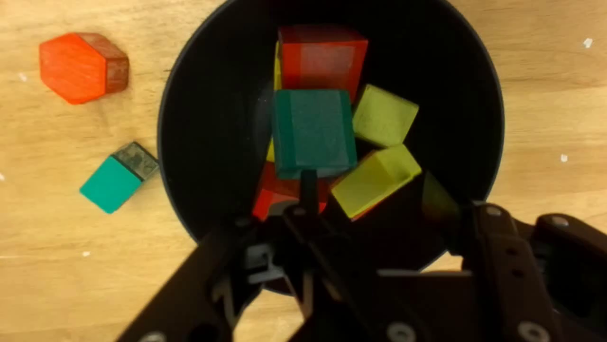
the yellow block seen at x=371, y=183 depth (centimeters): 19.4
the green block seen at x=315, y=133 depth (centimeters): 16.4
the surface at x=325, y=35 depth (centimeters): 17.3
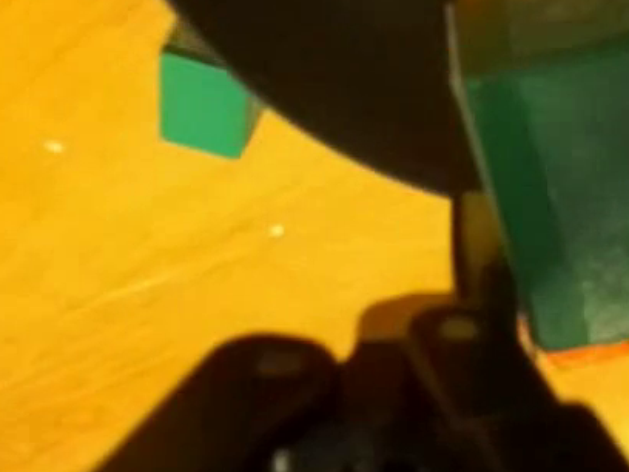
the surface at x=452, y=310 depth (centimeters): 12.8
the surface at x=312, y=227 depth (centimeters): 38.1
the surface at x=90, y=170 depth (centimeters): 39.1
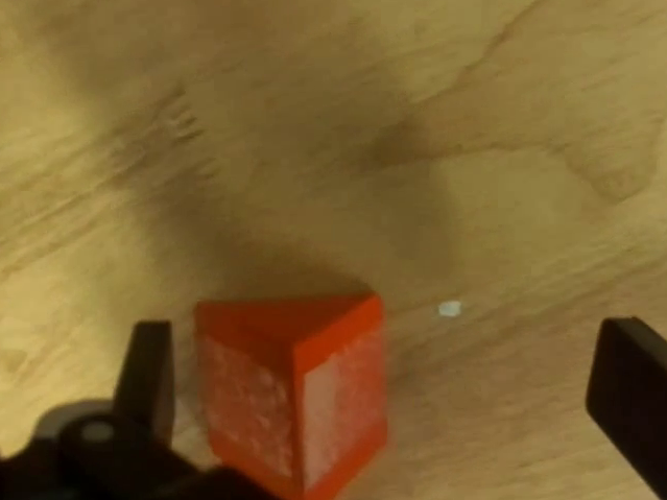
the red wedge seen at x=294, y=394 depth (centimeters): 16.4
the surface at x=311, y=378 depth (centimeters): 16.6
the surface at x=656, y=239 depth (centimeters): 20.1
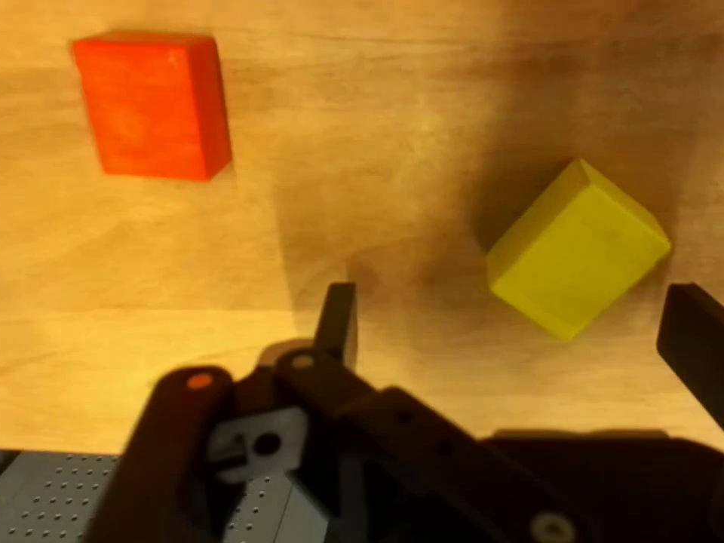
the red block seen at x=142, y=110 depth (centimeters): 13.9
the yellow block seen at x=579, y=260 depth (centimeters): 13.4
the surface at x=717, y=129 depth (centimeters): 13.7
